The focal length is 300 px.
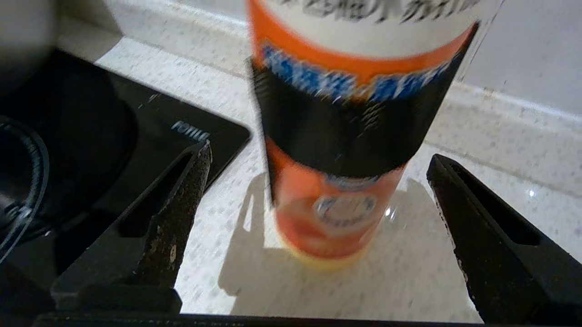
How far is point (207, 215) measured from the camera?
163mm

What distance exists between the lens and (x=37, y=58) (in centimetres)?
24.6

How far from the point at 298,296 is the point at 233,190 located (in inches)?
2.71

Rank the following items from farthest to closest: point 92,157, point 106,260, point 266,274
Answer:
1. point 92,157
2. point 266,274
3. point 106,260

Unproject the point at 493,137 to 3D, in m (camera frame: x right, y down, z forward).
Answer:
(0.131, -0.019, 0.190)

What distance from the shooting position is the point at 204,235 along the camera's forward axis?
0.156 m

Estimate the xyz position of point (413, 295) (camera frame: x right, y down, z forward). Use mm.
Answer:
(57, 60, 136)

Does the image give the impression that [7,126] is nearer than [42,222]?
No

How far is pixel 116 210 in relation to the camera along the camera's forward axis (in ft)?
0.553

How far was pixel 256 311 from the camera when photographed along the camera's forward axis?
0.135m

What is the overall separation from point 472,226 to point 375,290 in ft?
0.210

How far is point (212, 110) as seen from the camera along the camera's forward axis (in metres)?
0.215

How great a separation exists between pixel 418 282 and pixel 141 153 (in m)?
0.180

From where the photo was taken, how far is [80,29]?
28.9cm

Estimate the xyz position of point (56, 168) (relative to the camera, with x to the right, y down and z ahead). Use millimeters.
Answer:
(-152, 1, 188)

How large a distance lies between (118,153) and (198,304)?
0.383ft

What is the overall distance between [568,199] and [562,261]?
0.414 ft

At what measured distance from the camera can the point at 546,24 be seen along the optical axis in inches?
6.56

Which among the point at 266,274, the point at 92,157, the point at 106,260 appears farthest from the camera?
the point at 92,157

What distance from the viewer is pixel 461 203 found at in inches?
3.85

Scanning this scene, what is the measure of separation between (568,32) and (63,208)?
0.306 meters

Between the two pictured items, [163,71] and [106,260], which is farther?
[163,71]

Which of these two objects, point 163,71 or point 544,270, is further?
point 163,71
